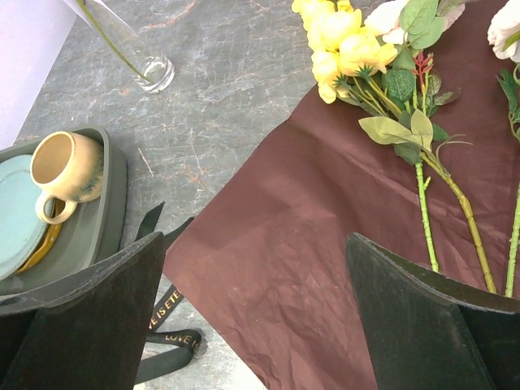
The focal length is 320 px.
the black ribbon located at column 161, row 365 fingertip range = 32cm
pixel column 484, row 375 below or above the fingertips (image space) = below
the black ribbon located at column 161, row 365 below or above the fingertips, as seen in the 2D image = below
